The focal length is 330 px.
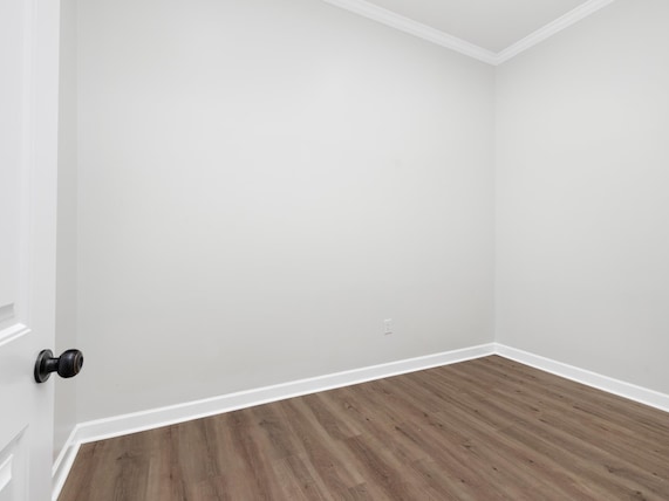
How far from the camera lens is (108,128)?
77.8 inches

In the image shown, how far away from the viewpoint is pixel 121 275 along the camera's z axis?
2.01m

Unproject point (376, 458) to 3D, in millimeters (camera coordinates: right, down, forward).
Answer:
(223, 1083, 1715)

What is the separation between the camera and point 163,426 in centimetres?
206

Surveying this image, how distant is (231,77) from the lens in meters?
2.25

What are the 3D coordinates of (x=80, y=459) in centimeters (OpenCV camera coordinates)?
(-130, 107, 176)

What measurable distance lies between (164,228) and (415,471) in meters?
1.96

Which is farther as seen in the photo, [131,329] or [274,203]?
[274,203]

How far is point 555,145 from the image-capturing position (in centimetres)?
280

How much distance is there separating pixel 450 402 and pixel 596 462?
0.85 m

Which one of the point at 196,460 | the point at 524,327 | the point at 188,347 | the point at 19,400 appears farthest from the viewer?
the point at 524,327

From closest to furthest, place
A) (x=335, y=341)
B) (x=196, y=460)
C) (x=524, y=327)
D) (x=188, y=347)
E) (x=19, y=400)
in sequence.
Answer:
(x=19, y=400) → (x=196, y=460) → (x=188, y=347) → (x=335, y=341) → (x=524, y=327)

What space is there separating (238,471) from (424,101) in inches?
121

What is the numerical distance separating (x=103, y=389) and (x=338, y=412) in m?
1.40

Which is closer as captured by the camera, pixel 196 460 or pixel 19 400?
pixel 19 400

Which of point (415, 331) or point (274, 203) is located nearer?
point (274, 203)

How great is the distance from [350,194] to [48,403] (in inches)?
86.7

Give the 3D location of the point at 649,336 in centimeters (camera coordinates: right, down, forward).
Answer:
(223, 61, 225)

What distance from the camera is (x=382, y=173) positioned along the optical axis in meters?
2.78

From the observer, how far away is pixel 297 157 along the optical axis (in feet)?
8.04

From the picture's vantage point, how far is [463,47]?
3117 mm

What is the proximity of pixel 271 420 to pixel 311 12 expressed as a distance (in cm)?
290

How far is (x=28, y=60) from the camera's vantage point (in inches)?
24.8
